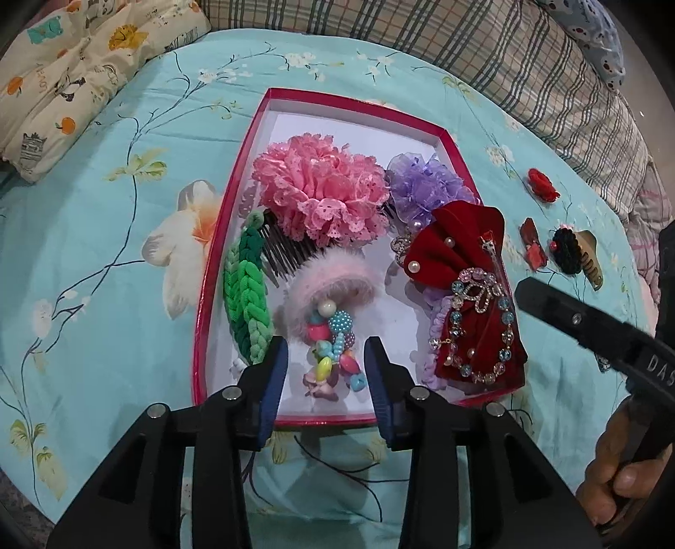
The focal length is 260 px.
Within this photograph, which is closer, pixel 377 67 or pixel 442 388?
pixel 442 388

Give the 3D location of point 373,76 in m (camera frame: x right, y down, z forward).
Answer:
(0.070, -0.287, 0.288)

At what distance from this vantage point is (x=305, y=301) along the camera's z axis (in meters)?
0.127

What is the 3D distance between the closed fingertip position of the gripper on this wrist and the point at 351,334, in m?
0.022

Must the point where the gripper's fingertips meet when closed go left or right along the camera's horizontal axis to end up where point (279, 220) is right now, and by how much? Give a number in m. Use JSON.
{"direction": "left", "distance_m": 0.026}

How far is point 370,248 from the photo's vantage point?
18.7 cm

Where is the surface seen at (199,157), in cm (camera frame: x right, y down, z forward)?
(-11.2, -10.6, 19.5)

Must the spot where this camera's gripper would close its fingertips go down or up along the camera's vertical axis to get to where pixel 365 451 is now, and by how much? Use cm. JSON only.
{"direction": "down", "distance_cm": 6.4}

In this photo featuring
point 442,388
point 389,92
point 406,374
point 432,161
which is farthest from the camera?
point 389,92

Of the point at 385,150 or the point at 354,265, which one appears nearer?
the point at 354,265

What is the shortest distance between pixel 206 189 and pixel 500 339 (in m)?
0.231

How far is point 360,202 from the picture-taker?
13.9cm

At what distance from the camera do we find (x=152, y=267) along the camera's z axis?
0.148m

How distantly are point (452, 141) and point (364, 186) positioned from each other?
189 millimetres

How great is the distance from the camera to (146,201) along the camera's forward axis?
168 millimetres

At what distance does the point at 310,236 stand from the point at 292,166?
4.6cm

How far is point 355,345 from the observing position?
154mm

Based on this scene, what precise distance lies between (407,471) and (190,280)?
0.582 feet

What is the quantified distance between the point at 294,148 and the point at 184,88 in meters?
0.234

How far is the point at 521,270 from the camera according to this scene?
0.744 feet

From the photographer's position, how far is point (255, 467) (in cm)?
10.0

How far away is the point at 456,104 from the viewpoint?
302 mm

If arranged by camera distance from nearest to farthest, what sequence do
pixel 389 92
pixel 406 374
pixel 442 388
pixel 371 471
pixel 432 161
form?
1. pixel 406 374
2. pixel 371 471
3. pixel 442 388
4. pixel 432 161
5. pixel 389 92

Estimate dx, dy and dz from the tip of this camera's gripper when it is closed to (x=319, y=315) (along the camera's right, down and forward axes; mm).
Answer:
(-3, -15, 5)

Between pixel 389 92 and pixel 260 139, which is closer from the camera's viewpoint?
pixel 260 139

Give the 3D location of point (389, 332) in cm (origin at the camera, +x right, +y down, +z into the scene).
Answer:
(4.1, 3.6, 16.3)

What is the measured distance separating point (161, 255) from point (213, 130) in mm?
144
